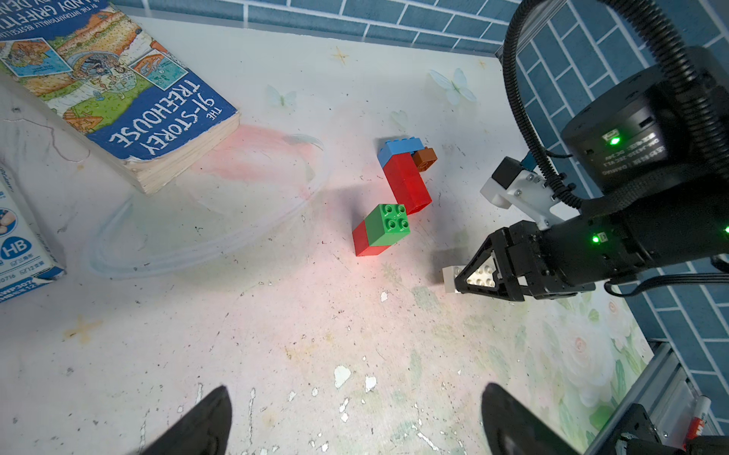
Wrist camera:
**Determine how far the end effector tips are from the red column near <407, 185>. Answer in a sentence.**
The distance separating the red column near <407, 185> from the fingertips is 11.5 inches.

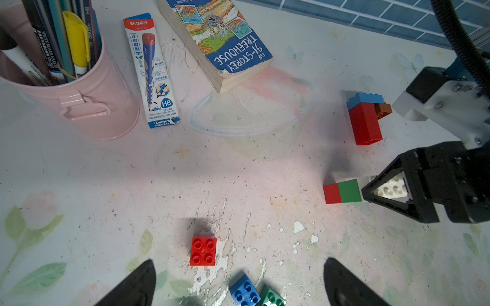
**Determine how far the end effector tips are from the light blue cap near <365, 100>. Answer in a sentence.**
The distance separating the light blue cap near <365, 100> from the fingertips is 16.2 inches.

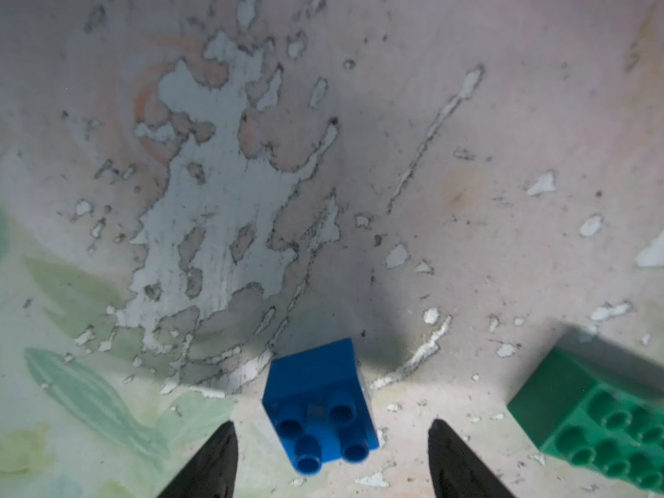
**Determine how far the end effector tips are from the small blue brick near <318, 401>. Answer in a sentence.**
The distance separating the small blue brick near <318, 401> from the fingertips is 0.6 inches.

